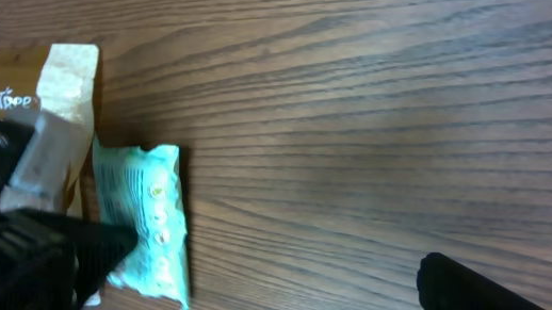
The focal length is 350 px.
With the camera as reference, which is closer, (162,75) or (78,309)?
(78,309)

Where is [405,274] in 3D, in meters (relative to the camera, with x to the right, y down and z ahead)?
(0.075, 0.069, 0.208)

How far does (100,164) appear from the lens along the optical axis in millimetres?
256

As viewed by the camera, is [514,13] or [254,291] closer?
[514,13]

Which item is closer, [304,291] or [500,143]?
[500,143]

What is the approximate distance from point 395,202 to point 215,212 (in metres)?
0.12

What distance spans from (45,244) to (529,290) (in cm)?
25.0

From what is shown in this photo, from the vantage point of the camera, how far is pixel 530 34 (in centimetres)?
17.0

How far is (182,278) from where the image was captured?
25.6 cm

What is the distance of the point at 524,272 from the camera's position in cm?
18.7

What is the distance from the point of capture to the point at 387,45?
0.19m

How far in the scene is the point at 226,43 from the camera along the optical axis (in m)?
0.23

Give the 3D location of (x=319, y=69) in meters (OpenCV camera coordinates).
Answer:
(0.025, -0.051, 0.207)

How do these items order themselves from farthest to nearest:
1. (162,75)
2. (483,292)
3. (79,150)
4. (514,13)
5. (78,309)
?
(79,150)
(162,75)
(78,309)
(514,13)
(483,292)

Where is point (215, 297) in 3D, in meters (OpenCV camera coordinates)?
(-0.046, 0.107, 0.260)

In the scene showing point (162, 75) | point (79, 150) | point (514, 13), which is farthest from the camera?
point (79, 150)

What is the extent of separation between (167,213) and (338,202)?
0.394 feet

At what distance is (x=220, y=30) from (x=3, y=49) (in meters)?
0.21

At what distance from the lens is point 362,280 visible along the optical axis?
0.22 meters

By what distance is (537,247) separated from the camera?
183mm

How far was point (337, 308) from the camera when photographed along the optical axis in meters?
0.23

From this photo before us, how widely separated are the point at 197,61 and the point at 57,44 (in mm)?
144

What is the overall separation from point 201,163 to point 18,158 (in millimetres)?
111
